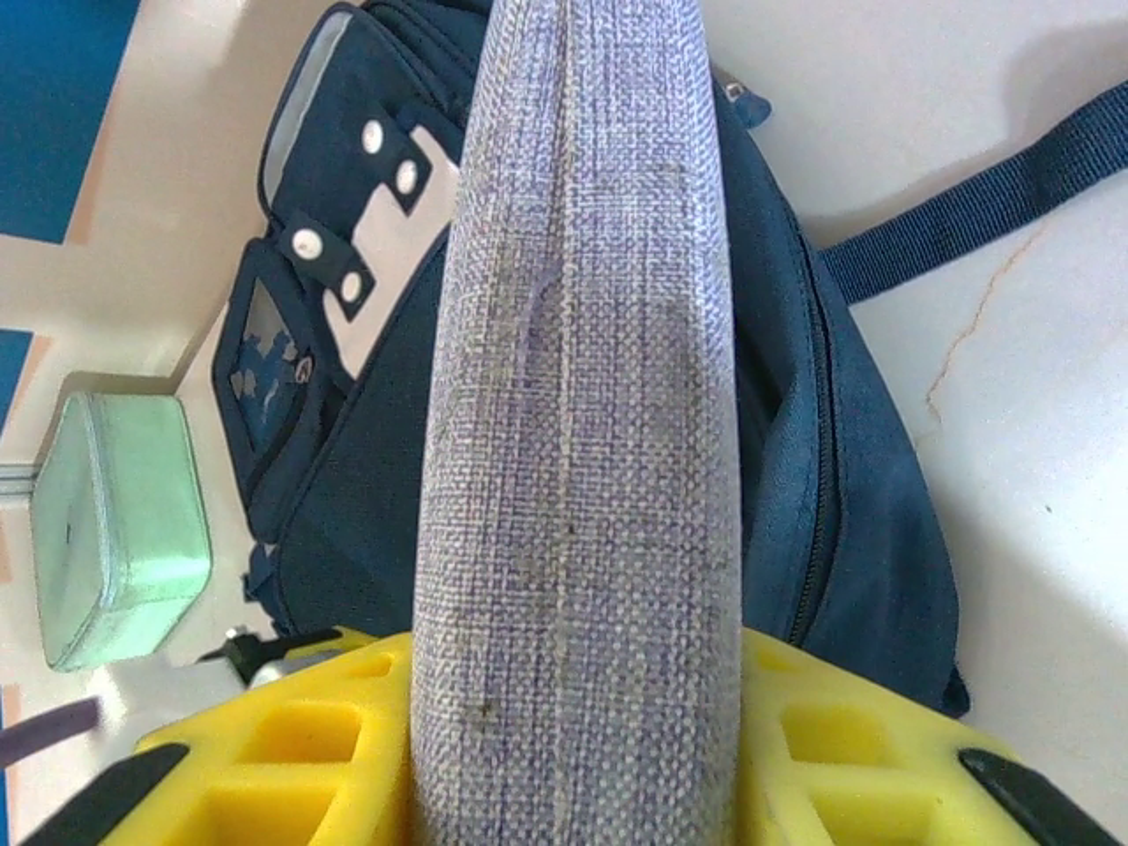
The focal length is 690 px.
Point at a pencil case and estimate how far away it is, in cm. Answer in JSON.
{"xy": [573, 353], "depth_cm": 6.7}
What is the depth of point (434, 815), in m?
0.060
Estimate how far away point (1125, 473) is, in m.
0.202
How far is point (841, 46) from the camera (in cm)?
26.4
